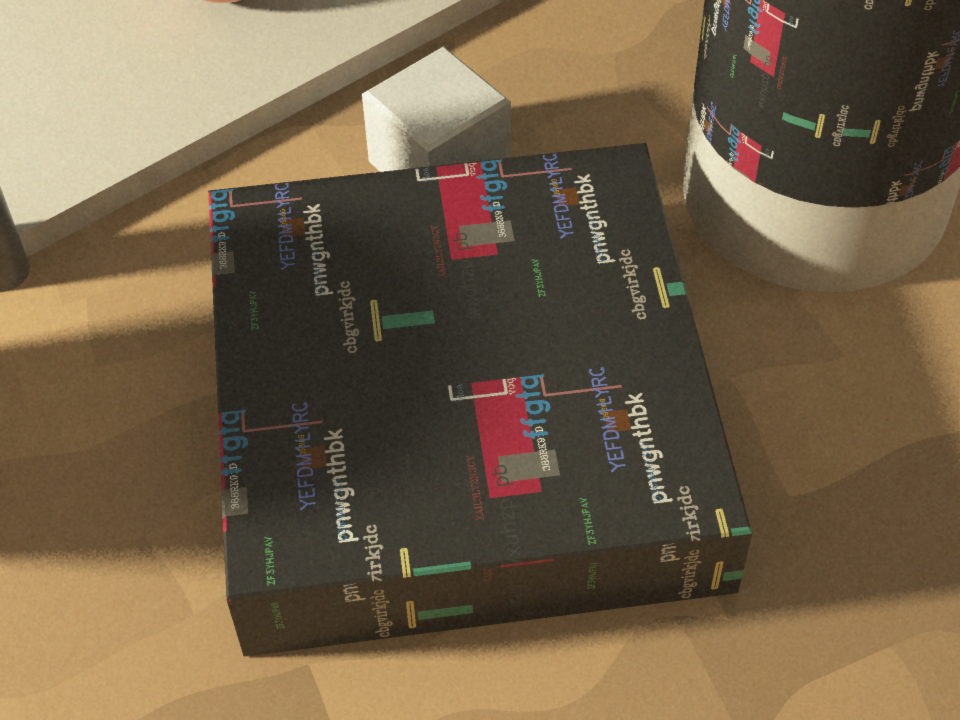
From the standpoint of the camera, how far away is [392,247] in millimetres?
477

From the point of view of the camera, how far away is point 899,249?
0.50 metres

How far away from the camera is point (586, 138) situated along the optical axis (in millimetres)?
549

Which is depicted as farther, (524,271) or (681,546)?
(524,271)

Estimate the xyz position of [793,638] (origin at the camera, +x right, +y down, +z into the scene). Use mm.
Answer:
(85, 76, 436)

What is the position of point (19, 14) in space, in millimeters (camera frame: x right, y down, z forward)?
(-165, -124, 575)

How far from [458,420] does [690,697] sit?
97 mm

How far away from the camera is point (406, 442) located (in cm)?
43.5

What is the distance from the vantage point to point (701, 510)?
421mm

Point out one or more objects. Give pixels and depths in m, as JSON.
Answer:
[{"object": "box", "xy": [462, 402], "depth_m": 0.443}]

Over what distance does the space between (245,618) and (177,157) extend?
0.18m

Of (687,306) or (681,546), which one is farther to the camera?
(687,306)

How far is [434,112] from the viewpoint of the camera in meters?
0.51

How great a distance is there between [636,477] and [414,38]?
0.711 ft

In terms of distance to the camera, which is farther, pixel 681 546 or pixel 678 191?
pixel 678 191

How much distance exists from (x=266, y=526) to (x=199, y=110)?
0.601ft

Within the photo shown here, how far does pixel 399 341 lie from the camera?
45.6 cm

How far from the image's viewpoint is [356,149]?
1.797 feet
